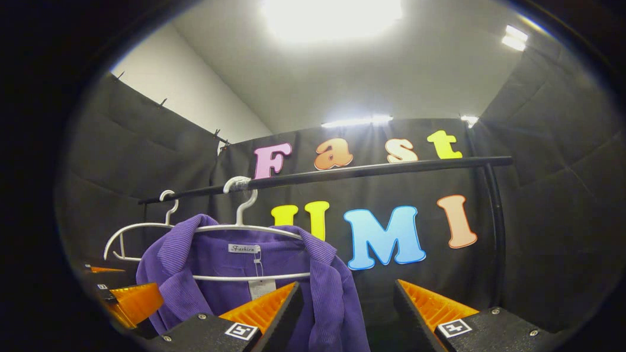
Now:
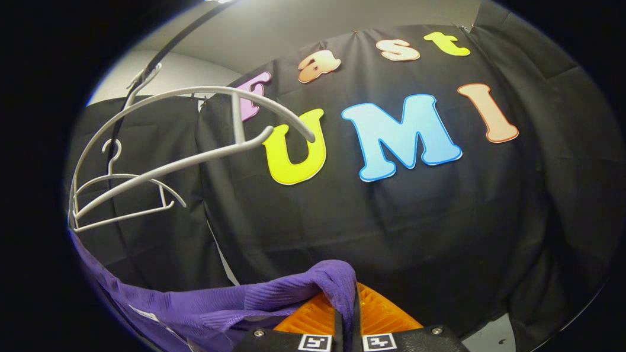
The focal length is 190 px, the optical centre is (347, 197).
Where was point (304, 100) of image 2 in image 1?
[315, 188]
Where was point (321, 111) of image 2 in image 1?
[327, 204]
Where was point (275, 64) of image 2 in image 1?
[298, 137]
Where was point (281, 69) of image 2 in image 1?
[301, 145]
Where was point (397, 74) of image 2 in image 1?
[394, 181]
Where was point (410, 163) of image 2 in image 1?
[385, 261]
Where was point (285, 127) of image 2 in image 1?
[295, 208]
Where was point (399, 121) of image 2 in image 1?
[385, 228]
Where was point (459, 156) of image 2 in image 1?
[423, 258]
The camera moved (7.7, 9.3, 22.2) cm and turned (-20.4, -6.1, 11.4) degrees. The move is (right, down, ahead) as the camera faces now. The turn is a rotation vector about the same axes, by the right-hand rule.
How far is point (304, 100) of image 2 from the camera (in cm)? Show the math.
In image 1: (315, 188)
Lens distortion: too large to triangulate
Depth by eye ≈ 68.3 cm
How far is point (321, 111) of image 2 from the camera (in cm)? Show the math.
In image 1: (327, 204)
Lens distortion: too large to triangulate
Depth by eye ≈ 64.9 cm
